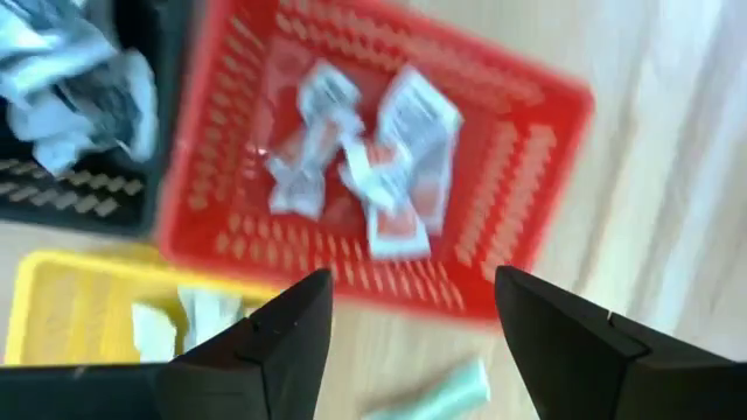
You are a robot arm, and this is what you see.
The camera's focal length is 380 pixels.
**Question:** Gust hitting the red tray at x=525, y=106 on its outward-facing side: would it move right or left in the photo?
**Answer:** left

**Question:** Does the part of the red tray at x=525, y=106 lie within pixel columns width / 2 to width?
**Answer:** yes

